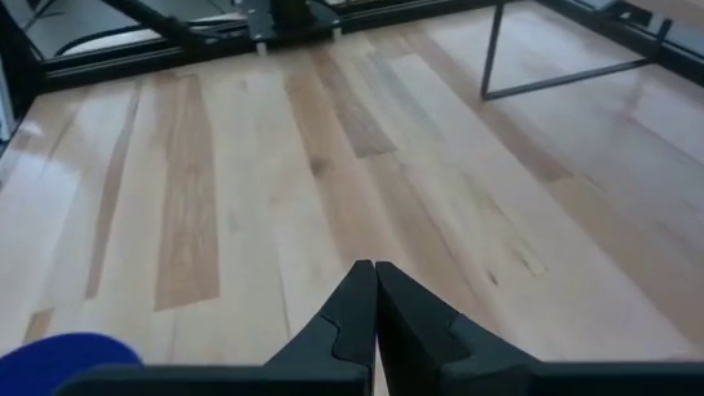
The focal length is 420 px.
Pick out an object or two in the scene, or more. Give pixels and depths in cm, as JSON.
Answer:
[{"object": "blue bowl", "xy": [27, 375], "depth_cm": 21.6}]

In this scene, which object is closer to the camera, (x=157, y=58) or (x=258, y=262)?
(x=258, y=262)

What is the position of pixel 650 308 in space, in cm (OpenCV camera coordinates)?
(18.1, 6.7, 26.1)

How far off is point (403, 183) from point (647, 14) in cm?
40.6

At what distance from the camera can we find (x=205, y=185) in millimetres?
379

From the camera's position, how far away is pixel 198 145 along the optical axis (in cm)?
42.9

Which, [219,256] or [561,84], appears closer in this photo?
[219,256]

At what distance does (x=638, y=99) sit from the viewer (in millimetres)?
432

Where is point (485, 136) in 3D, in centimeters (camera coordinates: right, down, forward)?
(12.5, -5.8, 40.3)

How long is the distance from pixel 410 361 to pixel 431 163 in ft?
1.046

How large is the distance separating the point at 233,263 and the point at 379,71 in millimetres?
314

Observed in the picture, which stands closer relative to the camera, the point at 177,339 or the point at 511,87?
the point at 177,339

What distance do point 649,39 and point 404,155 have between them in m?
0.335

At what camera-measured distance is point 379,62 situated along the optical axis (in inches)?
21.02

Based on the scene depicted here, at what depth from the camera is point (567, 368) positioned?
0.037 metres

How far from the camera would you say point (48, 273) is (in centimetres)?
31.3

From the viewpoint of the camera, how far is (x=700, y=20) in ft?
0.730

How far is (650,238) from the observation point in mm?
301
